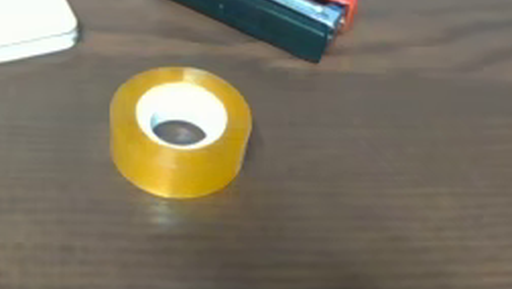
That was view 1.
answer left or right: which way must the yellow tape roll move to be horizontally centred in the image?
right
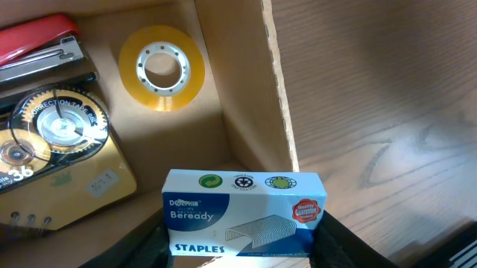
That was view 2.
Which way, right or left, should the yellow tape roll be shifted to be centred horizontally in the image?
right
